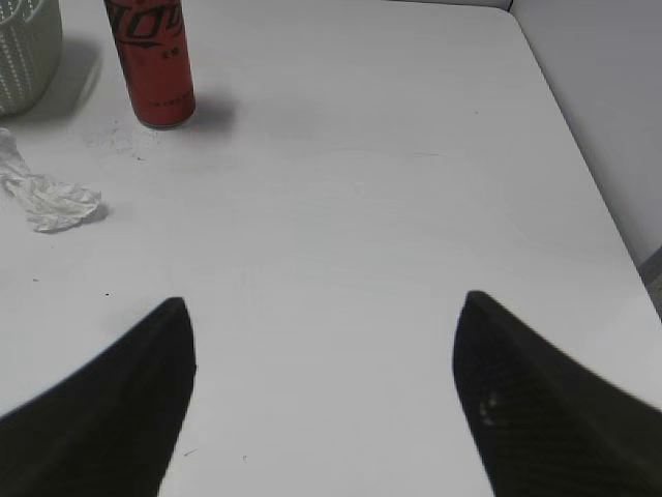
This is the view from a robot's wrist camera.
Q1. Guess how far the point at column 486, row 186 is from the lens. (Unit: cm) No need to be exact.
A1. 45 cm

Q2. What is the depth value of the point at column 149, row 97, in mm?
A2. 427 mm

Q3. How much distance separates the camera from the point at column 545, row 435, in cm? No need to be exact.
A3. 8 cm

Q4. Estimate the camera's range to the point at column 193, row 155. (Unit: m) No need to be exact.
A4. 0.44 m

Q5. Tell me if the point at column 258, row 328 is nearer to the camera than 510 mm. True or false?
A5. true

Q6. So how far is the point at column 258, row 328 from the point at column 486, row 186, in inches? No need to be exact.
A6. 9 in

